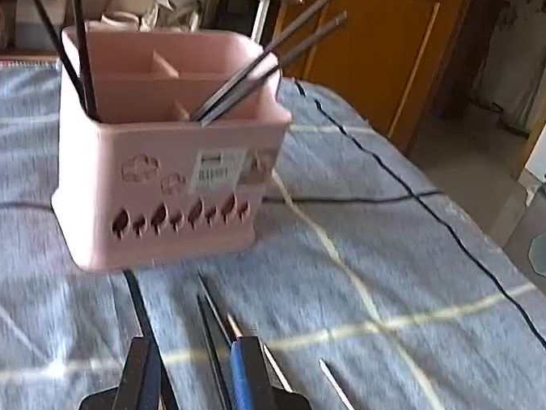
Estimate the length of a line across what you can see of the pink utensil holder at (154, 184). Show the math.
Real size ≈ 17.1 cm
Edges: (168, 261), (175, 33)
Apparent size = √((175 − 168)² + (261 − 33)²) = 228 px
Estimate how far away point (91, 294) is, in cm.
31.3
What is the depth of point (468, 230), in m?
0.47
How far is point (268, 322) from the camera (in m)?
0.33
